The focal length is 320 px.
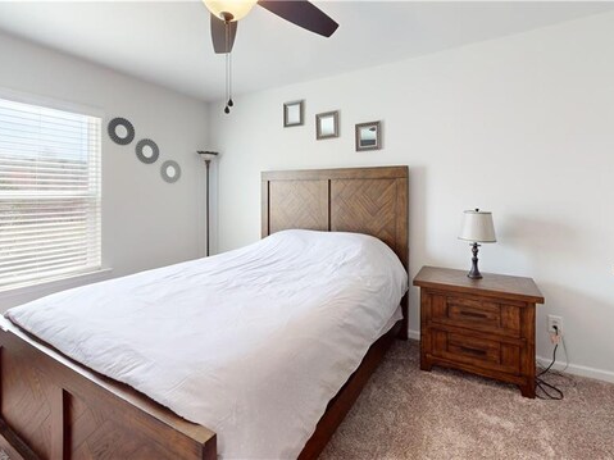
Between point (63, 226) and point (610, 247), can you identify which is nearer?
point (610, 247)

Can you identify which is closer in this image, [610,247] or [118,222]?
[610,247]

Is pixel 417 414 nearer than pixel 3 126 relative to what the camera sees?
Yes

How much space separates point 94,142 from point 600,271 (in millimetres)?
4046

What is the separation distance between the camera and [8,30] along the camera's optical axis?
236cm

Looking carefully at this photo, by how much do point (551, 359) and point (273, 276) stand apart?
2043 millimetres

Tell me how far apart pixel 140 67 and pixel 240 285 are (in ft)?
7.61

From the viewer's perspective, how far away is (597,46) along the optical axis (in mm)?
2036

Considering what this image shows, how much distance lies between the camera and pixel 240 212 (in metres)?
3.73

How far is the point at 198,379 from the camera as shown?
955 millimetres

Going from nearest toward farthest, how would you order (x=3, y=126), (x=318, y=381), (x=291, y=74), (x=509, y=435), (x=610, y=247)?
(x=318, y=381)
(x=509, y=435)
(x=610, y=247)
(x=3, y=126)
(x=291, y=74)

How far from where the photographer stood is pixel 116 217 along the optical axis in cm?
309

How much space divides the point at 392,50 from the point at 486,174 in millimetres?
1219

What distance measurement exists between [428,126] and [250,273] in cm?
184

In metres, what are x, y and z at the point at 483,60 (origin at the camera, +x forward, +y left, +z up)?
(2.39, -1.33, 1.27)

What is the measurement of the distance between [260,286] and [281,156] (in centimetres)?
187

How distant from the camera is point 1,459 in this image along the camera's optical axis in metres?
1.51

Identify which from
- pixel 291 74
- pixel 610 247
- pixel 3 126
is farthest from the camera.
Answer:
pixel 291 74

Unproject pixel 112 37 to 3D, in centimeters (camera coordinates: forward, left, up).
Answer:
(243, 142, 141)

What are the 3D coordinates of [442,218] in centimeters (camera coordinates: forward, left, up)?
(259, -110, 9)

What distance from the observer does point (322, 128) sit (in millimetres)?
3113

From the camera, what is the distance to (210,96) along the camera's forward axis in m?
3.71

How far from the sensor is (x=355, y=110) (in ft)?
9.64
